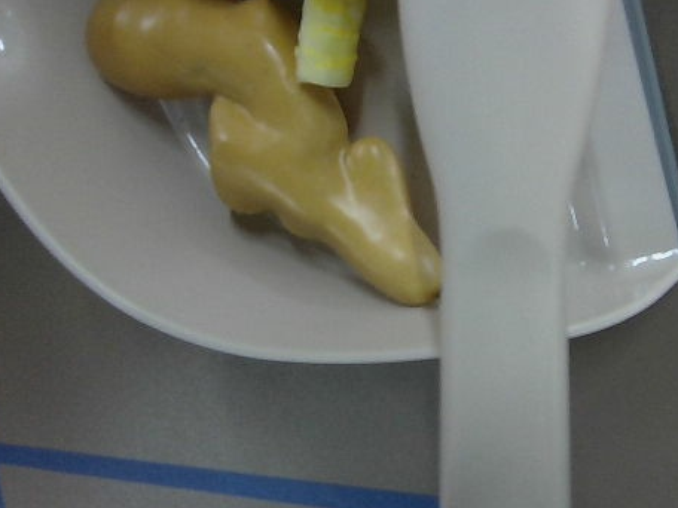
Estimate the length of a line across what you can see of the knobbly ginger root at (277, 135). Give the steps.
Actual span ~ 4.3 cm
Edge pixels: (219, 192), (326, 89)
Span in pixels = sqrt((326 - 219)**2 + (192 - 89)**2) = 149 px
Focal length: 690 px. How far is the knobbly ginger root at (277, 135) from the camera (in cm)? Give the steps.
Depth = focal length * actual span / span in pixels = 690 * 4.3 / 149 = 19.9 cm
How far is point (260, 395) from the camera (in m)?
0.25
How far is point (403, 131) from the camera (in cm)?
21.2
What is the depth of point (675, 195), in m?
0.19
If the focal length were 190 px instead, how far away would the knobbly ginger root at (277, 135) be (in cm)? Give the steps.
Depth = focal length * actual span / span in pixels = 190 * 4.3 / 149 = 5.5 cm
